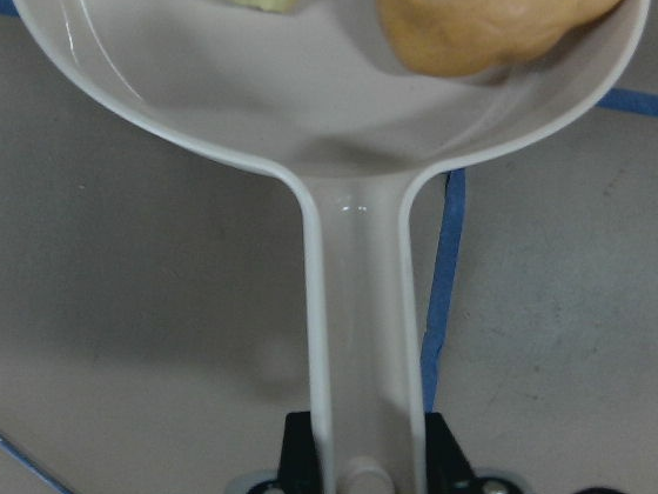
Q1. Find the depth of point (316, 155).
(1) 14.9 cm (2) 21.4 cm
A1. 2

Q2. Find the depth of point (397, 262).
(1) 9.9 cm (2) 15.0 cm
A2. 2

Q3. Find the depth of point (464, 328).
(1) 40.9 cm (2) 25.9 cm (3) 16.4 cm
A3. 2

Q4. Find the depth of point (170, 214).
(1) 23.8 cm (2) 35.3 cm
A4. 1

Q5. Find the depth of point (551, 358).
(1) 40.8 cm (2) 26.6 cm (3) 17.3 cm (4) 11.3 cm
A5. 2

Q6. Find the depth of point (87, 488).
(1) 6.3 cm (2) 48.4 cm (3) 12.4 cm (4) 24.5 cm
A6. 4

